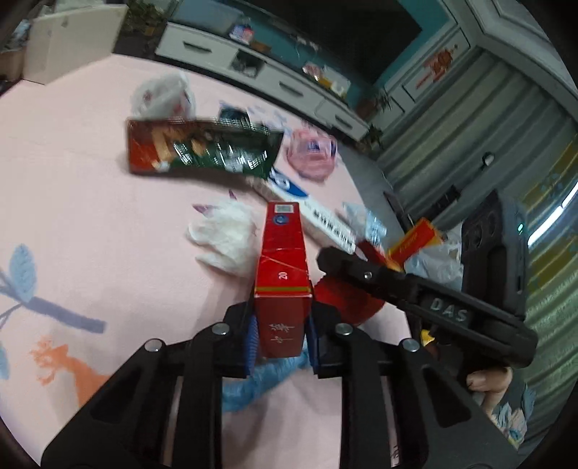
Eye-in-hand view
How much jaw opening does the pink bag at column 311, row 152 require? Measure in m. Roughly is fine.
0.07 metres
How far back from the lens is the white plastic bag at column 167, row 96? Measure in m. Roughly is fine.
0.15 metres
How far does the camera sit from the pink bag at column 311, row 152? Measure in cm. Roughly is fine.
30 centimetres
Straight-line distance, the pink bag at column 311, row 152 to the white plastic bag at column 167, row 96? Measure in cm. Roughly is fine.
21 centimetres
